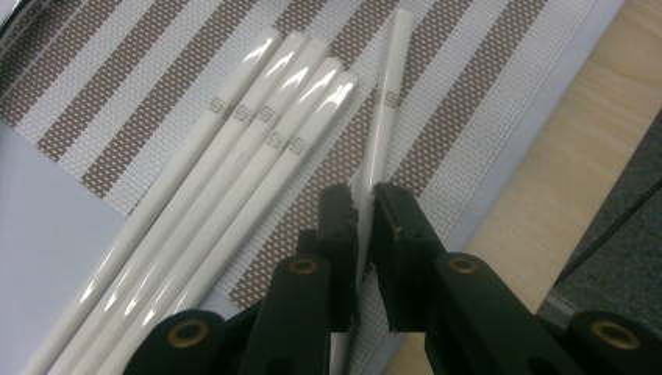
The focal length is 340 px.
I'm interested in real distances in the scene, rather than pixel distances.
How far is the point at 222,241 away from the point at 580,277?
0.846m

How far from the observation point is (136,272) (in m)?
0.110

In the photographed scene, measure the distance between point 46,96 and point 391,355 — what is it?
0.508 feet

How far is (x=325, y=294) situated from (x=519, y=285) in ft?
0.329

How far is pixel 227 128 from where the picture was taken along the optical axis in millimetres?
114

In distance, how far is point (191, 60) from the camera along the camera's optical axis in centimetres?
12.7

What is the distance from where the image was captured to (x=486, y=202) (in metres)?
0.114

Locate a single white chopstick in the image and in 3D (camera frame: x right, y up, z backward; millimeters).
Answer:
(386,100), at (19, 30, -118)

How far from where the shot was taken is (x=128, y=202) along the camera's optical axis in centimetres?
11.8

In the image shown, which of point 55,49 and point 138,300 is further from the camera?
point 55,49

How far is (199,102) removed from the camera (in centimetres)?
12.4

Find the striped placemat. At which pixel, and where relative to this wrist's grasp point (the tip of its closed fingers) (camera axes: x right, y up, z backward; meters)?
[469, 86], offset (0.041, 0.043, -0.009)

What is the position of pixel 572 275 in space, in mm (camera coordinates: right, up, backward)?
(514, -187, -717)

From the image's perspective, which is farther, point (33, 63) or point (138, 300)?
point (33, 63)

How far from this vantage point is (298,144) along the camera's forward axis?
111mm

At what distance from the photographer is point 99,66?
0.419ft

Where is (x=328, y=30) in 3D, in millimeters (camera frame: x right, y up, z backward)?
(-1, 59, -126)

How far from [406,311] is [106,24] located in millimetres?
148
